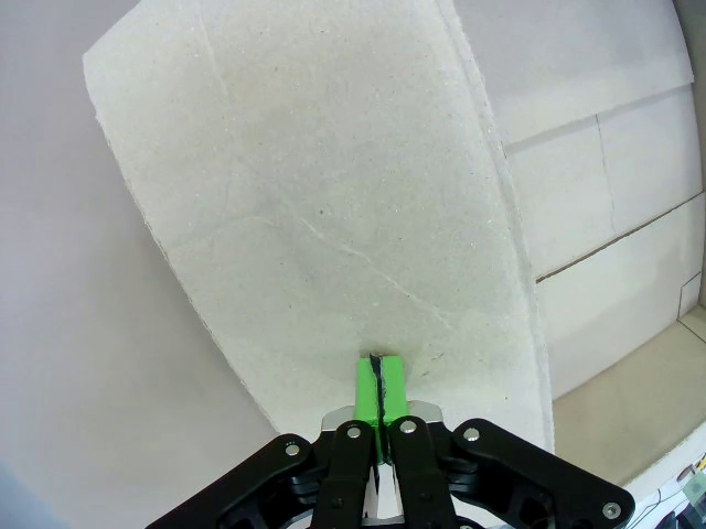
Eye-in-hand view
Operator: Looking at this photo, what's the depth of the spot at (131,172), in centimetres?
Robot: Its depth is about 12.4 centimetres.
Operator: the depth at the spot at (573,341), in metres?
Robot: I'd say 0.280 metres.
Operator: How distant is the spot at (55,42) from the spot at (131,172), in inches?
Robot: Approximately 5.2 inches.
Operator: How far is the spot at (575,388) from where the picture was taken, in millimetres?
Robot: 304 millimetres or so.
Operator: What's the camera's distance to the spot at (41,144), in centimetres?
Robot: Maybe 16.7 centimetres.
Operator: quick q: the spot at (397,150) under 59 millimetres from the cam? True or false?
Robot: False.
